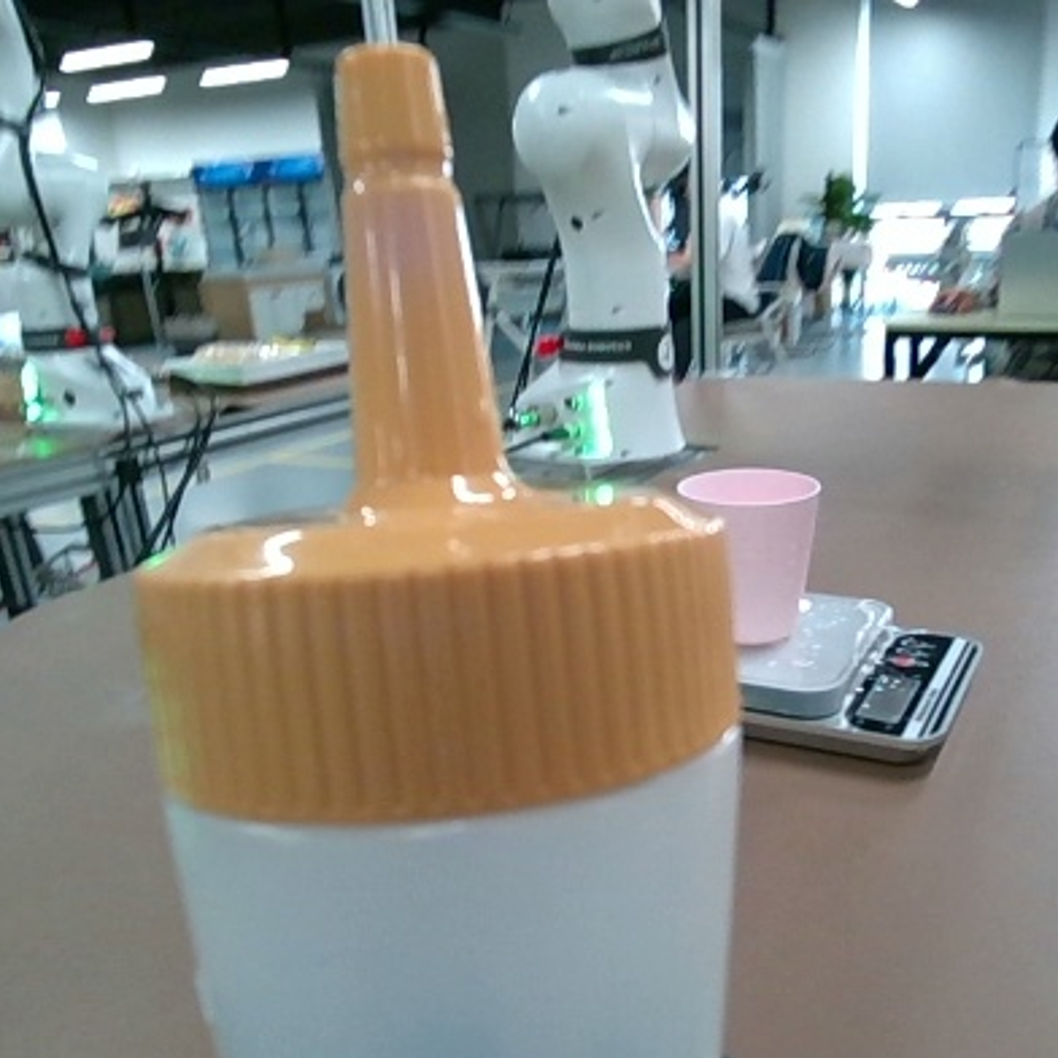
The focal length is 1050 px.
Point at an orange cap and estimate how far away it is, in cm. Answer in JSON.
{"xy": [473, 646], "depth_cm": 7.4}
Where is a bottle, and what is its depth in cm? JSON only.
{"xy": [449, 703], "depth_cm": 7.5}
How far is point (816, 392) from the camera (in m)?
1.571
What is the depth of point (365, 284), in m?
0.091
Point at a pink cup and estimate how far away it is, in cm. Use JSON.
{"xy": [767, 506], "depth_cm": 52.6}
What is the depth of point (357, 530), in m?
0.079
